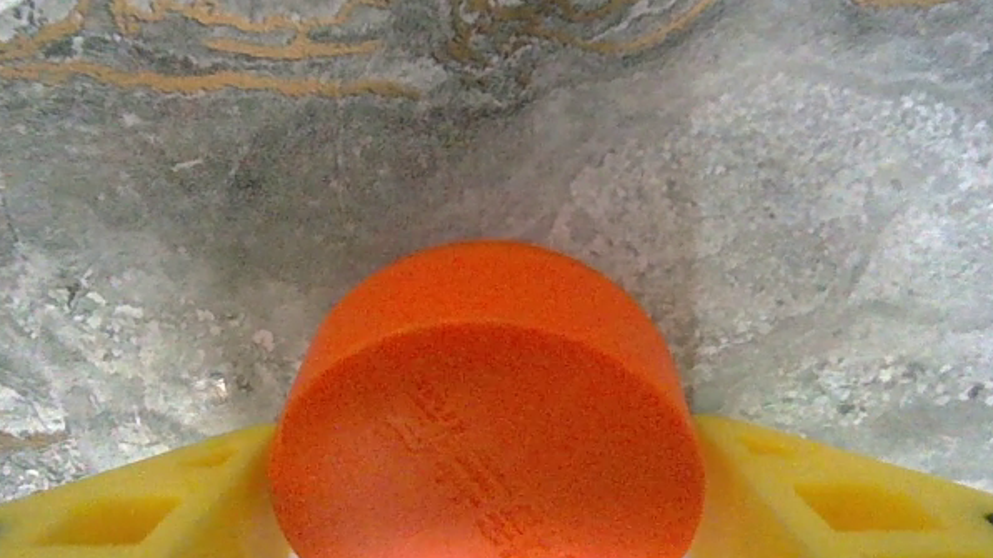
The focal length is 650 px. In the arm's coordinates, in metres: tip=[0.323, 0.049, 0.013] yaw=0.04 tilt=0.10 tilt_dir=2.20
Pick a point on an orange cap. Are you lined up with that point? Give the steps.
Orange cap: at (487, 443)
Spot straight below the gripper: (487, 450)
Offset right in the picture ≈ 0.001 m
Offset up in the picture ≈ 0.014 m
Picture right, in the arm's axes = (cos(yaw), sin(yaw)) = (cos(0.04), sin(0.04)) = (0.999, 0.040)
Picture up, in the arm's axes = (-sin(yaw), cos(yaw)) = (-0.040, 0.999)
Move = offset right × picture right + offset up × picture up = 0.001 × (0.999, 0.040) + 0.014 × (-0.040, 0.999) = (0.000, 0.014) m
Goal = tip + move = (0.323, 0.049) + (0.000, 0.014) = (0.323, 0.063) m
Length of the move = √(0.000² + 0.014²) = 0.014 m
Lined up (within 0.02 m)? 0.014 < 0.02, so yes
